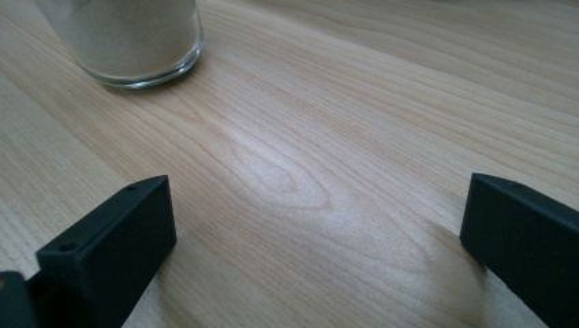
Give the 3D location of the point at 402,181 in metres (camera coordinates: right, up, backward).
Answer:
(0.052, -0.008, -0.137)

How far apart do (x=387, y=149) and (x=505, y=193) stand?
0.247 ft

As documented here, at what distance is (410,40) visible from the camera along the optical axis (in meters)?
0.211

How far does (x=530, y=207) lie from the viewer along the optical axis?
68mm

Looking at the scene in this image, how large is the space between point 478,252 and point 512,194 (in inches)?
1.10

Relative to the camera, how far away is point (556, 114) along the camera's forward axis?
16.5 cm

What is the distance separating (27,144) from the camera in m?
0.151

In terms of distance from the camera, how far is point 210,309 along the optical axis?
0.341 feet

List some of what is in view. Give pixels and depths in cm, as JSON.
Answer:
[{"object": "table", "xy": [328, 170], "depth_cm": 14.1}]

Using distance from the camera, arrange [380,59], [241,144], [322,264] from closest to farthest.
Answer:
[322,264], [241,144], [380,59]

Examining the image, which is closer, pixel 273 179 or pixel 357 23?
pixel 273 179

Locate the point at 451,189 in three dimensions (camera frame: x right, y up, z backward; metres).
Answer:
(0.074, -0.012, -0.135)

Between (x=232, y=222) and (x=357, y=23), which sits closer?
(x=232, y=222)

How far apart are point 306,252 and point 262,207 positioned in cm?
2.7

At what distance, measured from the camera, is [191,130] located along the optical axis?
15.6 cm

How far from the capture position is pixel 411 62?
19.5cm

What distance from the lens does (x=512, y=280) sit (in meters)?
0.074

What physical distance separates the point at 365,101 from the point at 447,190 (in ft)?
0.218
